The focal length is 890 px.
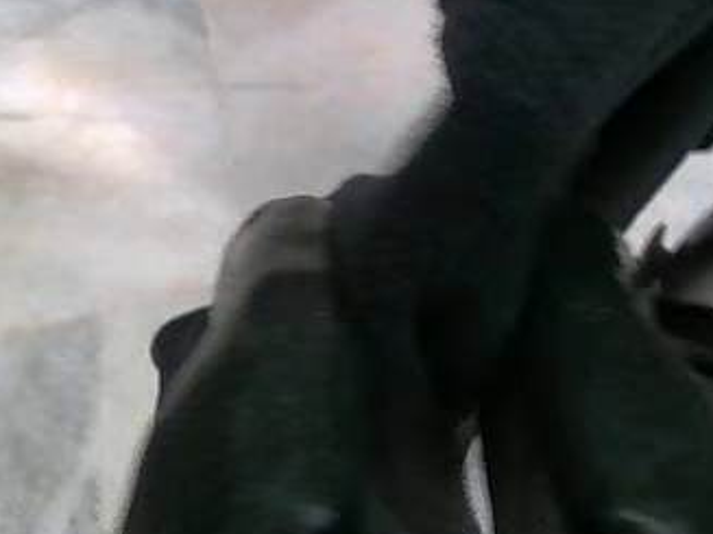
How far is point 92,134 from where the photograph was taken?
0.796 meters

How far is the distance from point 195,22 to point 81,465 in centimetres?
42.5

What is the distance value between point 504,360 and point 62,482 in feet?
2.296

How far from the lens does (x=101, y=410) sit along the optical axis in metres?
0.724

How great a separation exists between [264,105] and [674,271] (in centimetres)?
51.1

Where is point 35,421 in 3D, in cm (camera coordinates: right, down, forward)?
(-25.6, 12.2, 71.3)

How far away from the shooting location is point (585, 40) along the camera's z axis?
0.066 metres

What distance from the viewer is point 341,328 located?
0.204 ft

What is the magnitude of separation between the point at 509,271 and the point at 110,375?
70.6 cm

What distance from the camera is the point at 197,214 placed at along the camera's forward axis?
0.789m

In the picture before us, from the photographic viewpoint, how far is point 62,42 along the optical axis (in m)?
0.819

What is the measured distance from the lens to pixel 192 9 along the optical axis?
2.800ft

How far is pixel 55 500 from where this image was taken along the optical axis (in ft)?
2.292

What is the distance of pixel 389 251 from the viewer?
0.227ft

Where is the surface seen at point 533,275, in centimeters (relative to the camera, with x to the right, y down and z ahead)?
(1.3, 0.1, 6.7)

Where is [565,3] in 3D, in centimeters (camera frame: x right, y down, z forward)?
(1.6, -2.0, 6.6)

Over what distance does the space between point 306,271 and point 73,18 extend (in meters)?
0.843
